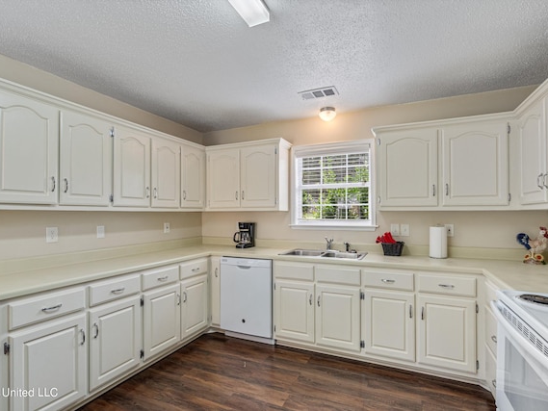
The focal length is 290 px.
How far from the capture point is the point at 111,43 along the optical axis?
197 centimetres

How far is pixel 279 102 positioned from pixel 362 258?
1782 millimetres

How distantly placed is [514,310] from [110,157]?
2998 mm

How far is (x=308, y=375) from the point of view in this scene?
2393 millimetres

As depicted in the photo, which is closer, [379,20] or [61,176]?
[379,20]

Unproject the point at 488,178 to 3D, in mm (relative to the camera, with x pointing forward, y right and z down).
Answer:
(2420, 1852, -233)

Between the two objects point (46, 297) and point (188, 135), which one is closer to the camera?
point (46, 297)

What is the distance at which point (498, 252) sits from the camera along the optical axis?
2.60 m

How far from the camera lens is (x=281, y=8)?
5.26 ft

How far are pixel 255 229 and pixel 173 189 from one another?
113 cm

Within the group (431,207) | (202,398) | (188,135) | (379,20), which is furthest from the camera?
(188,135)

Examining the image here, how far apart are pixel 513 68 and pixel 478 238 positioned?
58.1 inches

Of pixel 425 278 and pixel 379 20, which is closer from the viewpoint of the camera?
pixel 379 20

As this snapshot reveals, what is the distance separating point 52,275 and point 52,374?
629 mm

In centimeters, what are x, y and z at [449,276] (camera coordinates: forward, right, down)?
(226, 140, 57)

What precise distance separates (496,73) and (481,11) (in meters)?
0.97

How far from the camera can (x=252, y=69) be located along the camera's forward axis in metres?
2.31

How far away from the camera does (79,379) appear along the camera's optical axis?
198cm

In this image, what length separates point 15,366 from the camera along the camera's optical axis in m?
1.67

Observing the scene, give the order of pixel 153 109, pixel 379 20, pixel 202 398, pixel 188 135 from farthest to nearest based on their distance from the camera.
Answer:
pixel 188 135 → pixel 153 109 → pixel 202 398 → pixel 379 20

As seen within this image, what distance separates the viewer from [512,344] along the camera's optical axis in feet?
4.34

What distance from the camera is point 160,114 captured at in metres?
3.39

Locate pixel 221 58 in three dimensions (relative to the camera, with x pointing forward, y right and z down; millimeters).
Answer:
(2139, -382, -1091)
